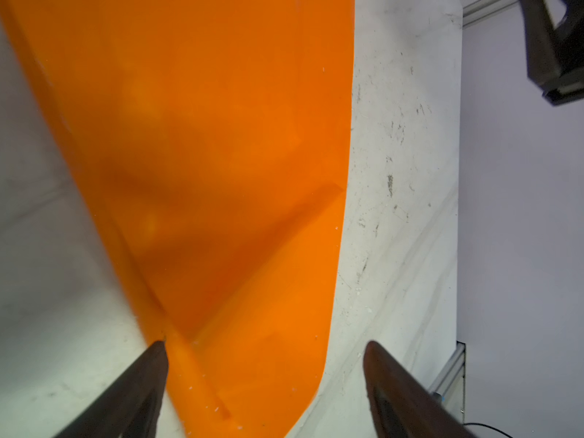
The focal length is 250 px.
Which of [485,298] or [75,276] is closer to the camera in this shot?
[75,276]

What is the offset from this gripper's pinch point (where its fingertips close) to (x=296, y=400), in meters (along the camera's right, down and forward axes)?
(0.013, 0.092, 0.114)

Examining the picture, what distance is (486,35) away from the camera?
0.599 meters

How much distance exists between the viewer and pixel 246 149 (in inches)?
6.20

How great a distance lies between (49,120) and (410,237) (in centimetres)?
40.4

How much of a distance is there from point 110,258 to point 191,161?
0.062 meters

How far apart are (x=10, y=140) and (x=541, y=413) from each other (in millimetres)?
887

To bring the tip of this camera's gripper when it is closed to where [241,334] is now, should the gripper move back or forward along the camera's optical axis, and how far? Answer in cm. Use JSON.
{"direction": "forward", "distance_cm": 7.1}

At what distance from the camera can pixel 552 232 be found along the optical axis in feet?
1.778

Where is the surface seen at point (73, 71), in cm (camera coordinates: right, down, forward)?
(-9.6, -6.1, 9.8)

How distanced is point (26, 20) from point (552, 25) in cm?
31.0

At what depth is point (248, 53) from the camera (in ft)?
0.516

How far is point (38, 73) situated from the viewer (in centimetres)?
9.0

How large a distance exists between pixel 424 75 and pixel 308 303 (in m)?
0.392

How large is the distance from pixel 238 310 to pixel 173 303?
4.5cm

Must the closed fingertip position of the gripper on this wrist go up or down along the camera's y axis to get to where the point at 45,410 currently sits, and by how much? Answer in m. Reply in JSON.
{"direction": "down", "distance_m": 0.027}

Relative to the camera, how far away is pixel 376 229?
0.306 m

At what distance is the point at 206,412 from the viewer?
0.149 meters

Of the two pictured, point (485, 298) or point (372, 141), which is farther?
point (485, 298)

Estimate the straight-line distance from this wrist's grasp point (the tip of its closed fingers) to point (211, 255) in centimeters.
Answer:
7.2

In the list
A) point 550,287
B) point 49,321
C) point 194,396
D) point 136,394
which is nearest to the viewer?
point 136,394

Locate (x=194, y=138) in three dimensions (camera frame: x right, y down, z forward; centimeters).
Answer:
(-5.6, -4.3, 13.5)

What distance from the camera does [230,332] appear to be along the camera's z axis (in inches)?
6.27

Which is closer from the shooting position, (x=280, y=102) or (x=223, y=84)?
(x=223, y=84)

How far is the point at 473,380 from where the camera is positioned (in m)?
0.646

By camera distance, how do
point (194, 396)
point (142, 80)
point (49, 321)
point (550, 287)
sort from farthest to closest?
point (550, 287) → point (194, 396) → point (142, 80) → point (49, 321)

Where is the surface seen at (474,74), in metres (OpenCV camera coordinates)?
(0.421, -0.316, 0.617)
